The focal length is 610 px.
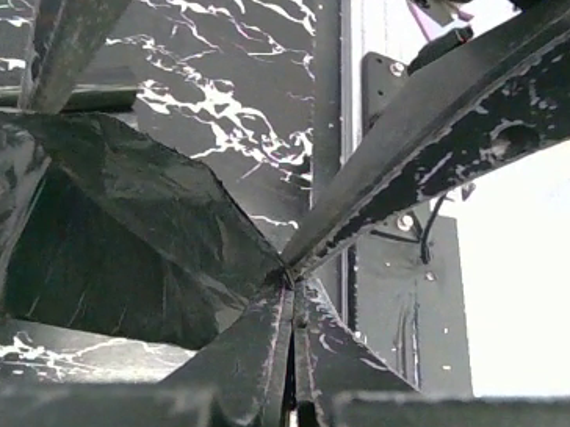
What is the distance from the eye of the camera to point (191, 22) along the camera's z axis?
21.33 inches

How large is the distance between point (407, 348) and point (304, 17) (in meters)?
0.335

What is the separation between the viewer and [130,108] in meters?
0.476

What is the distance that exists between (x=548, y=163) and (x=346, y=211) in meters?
0.641

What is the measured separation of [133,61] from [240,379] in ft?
1.508

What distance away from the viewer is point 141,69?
1.639 ft

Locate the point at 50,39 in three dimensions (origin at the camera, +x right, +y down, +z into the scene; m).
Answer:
(-0.052, -0.038, 0.135)

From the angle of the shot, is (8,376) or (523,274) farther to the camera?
(523,274)

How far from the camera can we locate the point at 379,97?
59.5 centimetres

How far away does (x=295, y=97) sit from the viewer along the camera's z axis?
56.6 centimetres

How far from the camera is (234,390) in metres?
0.075

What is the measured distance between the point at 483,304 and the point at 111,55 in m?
0.401

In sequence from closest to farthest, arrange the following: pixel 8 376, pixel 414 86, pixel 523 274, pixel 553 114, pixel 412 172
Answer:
pixel 553 114
pixel 412 172
pixel 414 86
pixel 8 376
pixel 523 274

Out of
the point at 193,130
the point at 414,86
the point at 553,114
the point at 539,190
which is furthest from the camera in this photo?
the point at 539,190

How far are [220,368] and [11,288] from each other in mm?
351

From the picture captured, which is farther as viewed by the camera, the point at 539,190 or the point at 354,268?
the point at 539,190

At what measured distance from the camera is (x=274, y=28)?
58.6cm

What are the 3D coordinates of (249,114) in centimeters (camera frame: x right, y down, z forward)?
(-3.0, -8.6, 53.4)

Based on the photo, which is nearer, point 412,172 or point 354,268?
point 412,172

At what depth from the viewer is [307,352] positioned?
9.3 centimetres

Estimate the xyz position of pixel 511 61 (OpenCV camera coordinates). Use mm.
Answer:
(39, -26, 102)

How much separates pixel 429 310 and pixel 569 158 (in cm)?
32.3

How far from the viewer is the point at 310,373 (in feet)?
0.279
